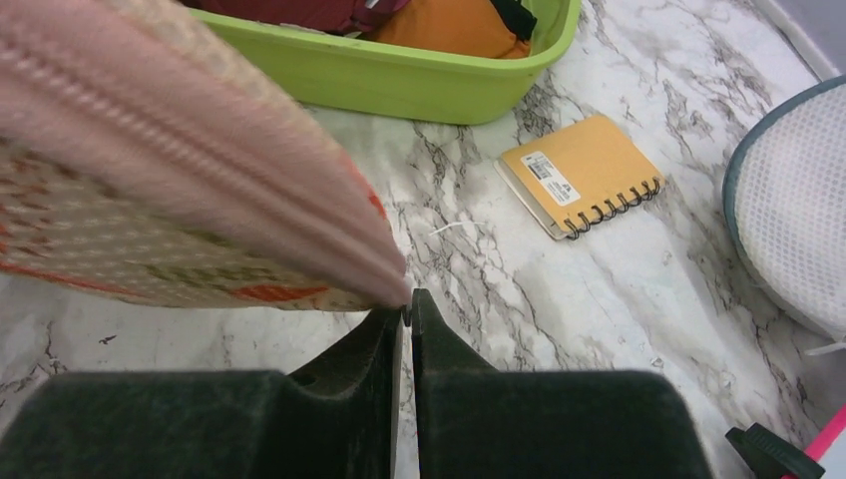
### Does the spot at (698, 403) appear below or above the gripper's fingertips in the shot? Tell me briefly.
The spot at (698, 403) appears below the gripper's fingertips in the shot.

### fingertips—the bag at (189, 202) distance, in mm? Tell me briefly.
That's about 94 millimetres.

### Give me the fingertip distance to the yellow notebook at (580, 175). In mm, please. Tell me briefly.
My estimate: 220 millimetres.

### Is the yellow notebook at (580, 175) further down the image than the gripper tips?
No.

